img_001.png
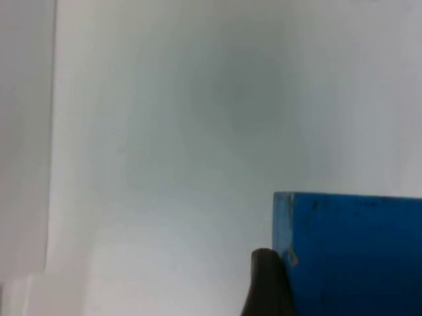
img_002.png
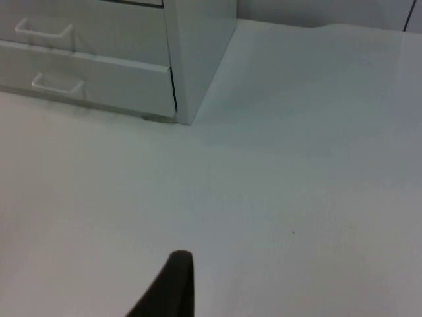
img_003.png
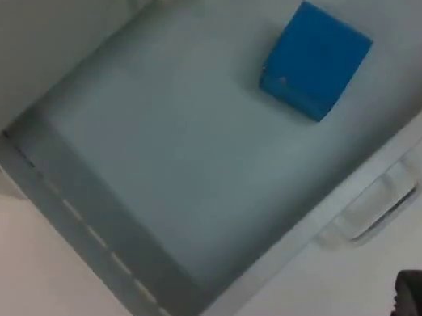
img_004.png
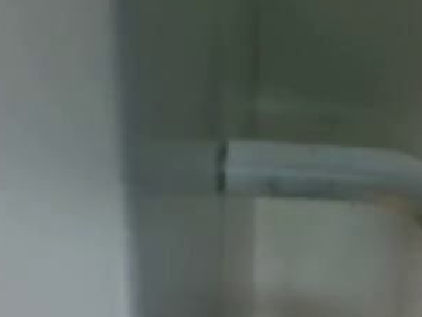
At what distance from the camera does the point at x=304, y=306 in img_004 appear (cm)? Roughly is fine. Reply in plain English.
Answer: 14 cm, roughly.
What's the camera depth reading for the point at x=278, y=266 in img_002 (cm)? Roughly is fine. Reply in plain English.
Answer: Roughly 42 cm from the viewpoint.
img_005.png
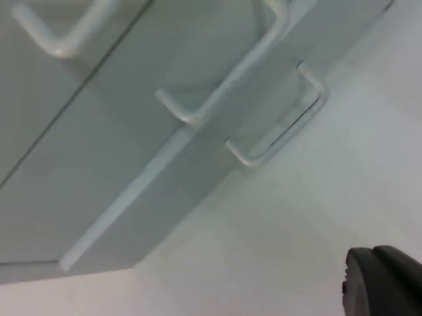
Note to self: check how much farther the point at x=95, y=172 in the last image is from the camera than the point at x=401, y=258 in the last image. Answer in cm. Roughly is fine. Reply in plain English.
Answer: By about 11 cm.
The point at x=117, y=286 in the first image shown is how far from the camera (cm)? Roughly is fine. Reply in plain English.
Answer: Depth: 27 cm.
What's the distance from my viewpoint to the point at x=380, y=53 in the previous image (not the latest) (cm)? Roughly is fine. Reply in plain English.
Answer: The depth is 12 cm.
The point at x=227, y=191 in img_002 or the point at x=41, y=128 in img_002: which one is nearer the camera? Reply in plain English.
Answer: Going with the point at x=227, y=191 in img_002.
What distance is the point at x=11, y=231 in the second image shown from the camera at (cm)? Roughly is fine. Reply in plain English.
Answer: Estimated at 46 cm.
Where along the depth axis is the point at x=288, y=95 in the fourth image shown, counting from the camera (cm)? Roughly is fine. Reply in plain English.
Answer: Depth: 12 cm.
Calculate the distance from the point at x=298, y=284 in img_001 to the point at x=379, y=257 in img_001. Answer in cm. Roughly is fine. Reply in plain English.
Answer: Close to 2 cm.
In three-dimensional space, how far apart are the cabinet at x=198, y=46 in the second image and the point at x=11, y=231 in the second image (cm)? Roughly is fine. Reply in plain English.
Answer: It comes to 32 cm.
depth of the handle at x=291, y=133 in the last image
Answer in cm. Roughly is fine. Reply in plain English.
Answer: Somewhere near 31 cm.
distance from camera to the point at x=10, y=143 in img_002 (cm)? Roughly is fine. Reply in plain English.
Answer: Estimated at 55 cm.
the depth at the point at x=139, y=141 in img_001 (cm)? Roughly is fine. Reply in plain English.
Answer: Depth: 28 cm.
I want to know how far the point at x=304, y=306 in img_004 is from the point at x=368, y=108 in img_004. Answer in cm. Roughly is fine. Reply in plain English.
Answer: roughly 3 cm
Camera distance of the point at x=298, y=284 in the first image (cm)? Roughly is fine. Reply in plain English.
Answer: It's about 10 cm away.
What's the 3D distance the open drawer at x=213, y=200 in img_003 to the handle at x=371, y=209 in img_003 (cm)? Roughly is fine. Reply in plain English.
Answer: About 11 cm apart.
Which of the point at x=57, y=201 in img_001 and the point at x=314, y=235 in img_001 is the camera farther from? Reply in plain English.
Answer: The farther one is the point at x=57, y=201 in img_001.
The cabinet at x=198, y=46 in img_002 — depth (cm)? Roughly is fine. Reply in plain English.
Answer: Maybe 52 cm.
